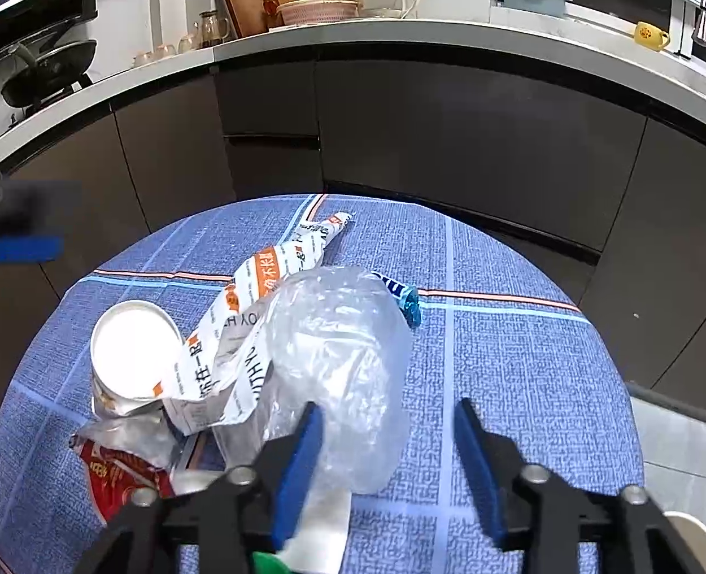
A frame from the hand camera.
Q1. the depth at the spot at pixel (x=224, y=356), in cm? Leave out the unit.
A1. 13.8

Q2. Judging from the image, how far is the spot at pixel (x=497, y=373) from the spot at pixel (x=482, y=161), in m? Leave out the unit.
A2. 0.533

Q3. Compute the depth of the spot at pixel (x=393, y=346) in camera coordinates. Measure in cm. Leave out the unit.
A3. 13.7

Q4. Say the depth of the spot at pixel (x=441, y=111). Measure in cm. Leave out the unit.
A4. 59.5

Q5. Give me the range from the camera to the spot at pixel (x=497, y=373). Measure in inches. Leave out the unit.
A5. 8.1

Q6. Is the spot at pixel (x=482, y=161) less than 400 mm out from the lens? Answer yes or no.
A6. no

